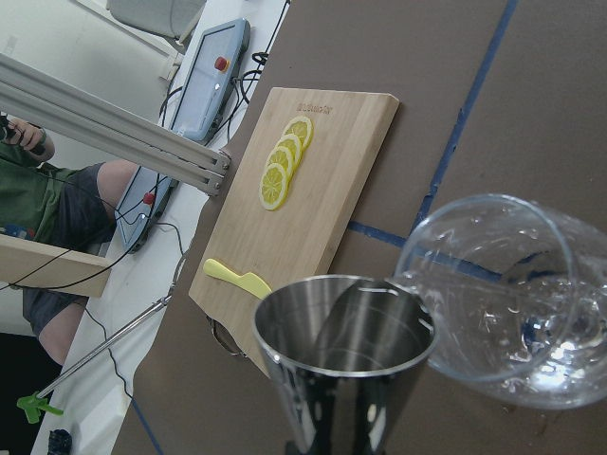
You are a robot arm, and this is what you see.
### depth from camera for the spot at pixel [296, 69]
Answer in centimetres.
63.5 centimetres

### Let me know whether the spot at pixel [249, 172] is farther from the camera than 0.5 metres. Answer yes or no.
yes

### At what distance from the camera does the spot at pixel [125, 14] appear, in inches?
68.4 inches

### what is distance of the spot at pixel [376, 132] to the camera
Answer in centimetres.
46.3 centimetres

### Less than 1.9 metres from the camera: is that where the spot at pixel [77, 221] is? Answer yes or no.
yes

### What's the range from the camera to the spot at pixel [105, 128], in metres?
0.568 metres

